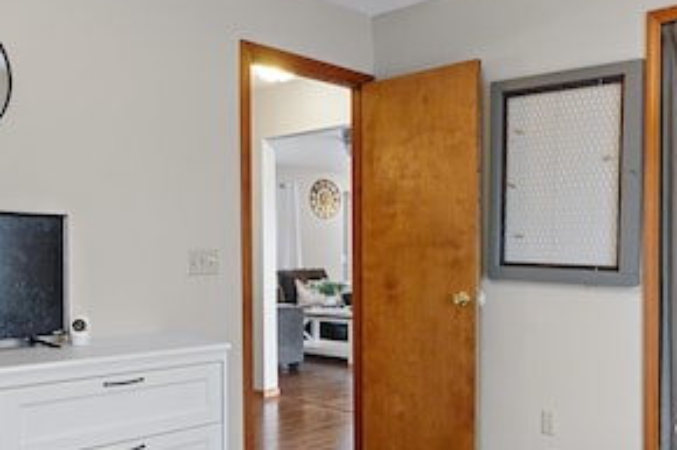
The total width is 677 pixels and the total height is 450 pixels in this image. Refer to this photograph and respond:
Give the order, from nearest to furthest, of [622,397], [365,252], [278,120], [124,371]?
1. [124,371]
2. [622,397]
3. [365,252]
4. [278,120]

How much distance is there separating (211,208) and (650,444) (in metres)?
2.15

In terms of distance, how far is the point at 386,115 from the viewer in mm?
3893

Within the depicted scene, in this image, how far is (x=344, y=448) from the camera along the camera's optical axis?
4231 millimetres

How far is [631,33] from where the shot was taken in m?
3.06

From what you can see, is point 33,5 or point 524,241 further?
point 524,241

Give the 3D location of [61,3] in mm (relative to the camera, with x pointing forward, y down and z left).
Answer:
(2944, -825, 1036)

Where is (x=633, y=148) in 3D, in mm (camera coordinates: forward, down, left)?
(2974, -314, -1229)

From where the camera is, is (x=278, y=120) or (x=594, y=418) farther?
(x=278, y=120)

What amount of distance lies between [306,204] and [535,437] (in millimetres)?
6603

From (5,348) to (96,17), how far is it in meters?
1.34

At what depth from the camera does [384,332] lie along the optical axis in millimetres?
3863

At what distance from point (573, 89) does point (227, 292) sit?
181 cm

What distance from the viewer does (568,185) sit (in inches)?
127

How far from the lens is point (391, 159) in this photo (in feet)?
12.7

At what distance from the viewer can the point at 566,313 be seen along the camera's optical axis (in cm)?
320

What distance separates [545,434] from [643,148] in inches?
53.3

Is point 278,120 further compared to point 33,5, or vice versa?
point 278,120

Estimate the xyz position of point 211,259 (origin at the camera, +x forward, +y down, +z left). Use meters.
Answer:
(3.34, 0.17, 0.57)

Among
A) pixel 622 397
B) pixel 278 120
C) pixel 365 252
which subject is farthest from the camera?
pixel 278 120

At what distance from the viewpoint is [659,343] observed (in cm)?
286

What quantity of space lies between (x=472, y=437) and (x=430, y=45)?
2.02 metres

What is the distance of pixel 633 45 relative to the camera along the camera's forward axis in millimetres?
3043
